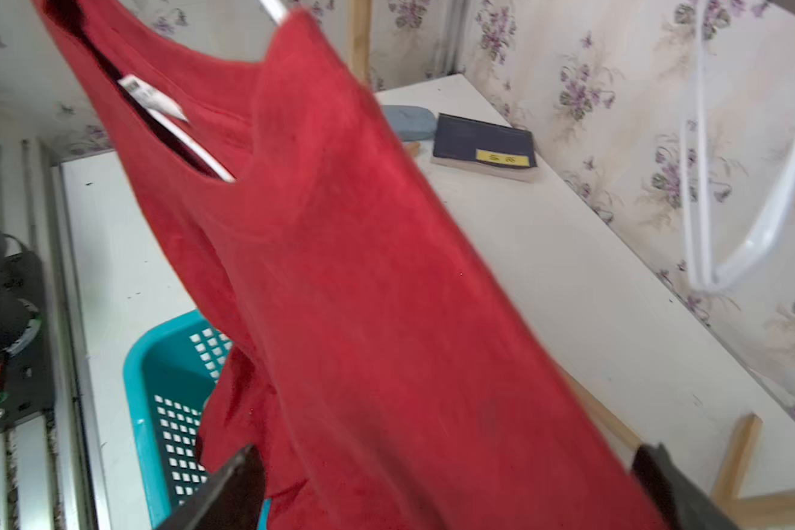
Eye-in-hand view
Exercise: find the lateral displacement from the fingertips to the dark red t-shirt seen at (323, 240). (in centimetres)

2.7 cm to the left, roughly.

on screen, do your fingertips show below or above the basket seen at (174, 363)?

In the picture, the fingertips are below the basket seen at (174, 363).

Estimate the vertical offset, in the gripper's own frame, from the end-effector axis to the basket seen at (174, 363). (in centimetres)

It's 17.4 cm down.

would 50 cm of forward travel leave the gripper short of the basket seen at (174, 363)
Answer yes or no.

No

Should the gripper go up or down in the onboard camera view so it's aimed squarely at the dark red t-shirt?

Up from the camera's view.

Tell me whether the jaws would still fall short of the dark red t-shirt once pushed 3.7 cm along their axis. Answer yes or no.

No

